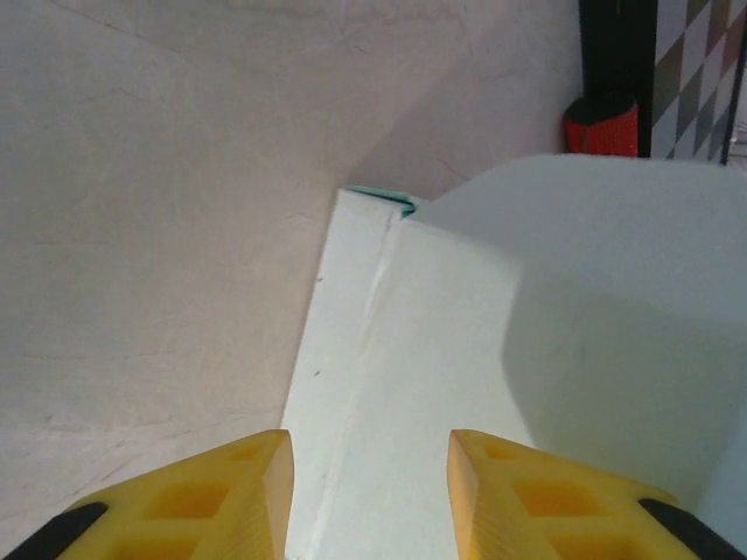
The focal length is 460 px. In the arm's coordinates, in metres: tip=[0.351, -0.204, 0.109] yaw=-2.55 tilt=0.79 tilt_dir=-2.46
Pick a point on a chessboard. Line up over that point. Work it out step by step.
Chessboard: at (698, 69)
Going straight down, the gripper lands at: (178, 318)
Error right in the picture ≈ 0.342 m
Error up in the picture ≈ 0.081 m
Picture right, in the arm's axes = (cos(yaw), sin(yaw)) = (cos(-2.55), sin(-2.55)) = (-0.830, -0.558)
Picture up, in the arm's axes = (-sin(yaw), cos(yaw)) = (0.558, -0.830)
Move = error right × picture right + error up × picture up = 0.342 × (-0.830, -0.558) + 0.081 × (0.558, -0.830) = (-0.239, -0.258) m
Goal = tip + move = (0.351, -0.204) + (-0.239, -0.258) = (0.112, -0.462) m
Length of the move = √((-0.239)² + (-0.258)²) = 0.352 m
Lined up before moving (within 0.02 m)? 0.352 ≥ 0.02, so no
